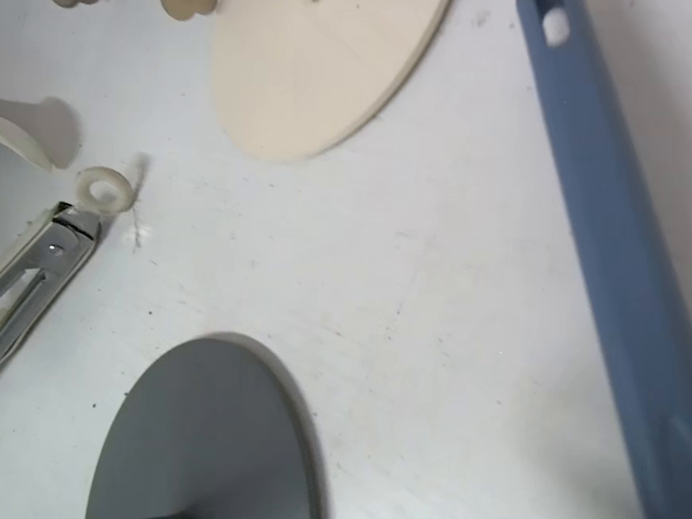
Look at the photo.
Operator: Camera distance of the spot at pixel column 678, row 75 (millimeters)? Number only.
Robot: 121
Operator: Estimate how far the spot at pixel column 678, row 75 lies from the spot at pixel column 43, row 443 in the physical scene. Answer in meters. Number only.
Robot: 0.326
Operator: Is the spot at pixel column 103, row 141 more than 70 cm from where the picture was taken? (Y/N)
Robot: N.
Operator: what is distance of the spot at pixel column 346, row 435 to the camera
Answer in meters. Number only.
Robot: 0.170
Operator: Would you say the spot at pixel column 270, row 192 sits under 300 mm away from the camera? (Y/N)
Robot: Y.
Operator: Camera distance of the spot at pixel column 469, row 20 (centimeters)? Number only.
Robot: 17.4
